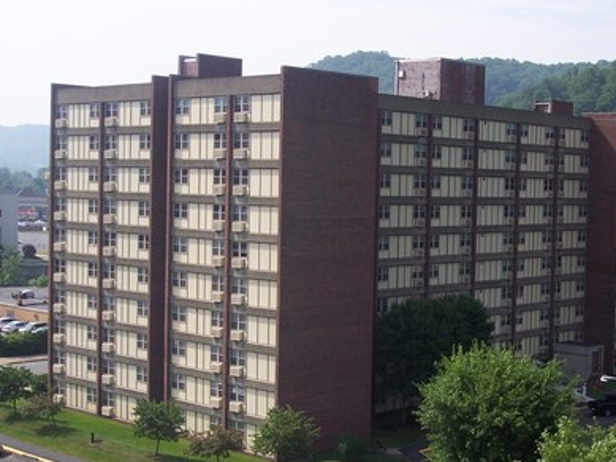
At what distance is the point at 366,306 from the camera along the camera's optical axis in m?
62.3

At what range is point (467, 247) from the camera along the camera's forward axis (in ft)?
243

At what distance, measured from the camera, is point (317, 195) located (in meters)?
59.5

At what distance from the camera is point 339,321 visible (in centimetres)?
6081

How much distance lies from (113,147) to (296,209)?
55.8 ft

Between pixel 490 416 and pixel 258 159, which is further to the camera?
pixel 258 159

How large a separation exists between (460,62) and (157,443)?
125 ft

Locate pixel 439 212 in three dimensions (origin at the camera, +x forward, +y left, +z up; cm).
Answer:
(7170, -948, 132)

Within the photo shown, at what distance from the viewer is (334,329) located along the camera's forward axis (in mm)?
60544

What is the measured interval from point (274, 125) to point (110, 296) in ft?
62.5

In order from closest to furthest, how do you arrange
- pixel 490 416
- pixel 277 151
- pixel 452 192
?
pixel 490 416 → pixel 277 151 → pixel 452 192

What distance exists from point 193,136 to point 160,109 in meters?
3.79

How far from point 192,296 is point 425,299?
1552 cm

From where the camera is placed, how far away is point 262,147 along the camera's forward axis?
59299 mm

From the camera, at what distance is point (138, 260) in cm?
6716

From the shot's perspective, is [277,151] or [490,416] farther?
[277,151]

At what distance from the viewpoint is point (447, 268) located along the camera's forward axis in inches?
2851

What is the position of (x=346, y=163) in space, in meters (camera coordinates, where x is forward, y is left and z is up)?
(61.14, -2.33, 4.13)

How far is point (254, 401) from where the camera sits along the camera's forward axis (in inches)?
2334

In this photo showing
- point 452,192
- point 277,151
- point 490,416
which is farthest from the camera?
point 452,192

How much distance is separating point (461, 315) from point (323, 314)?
1083 cm

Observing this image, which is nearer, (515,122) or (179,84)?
(179,84)

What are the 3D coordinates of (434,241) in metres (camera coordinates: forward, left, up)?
(71.40, -9.10, -0.74)
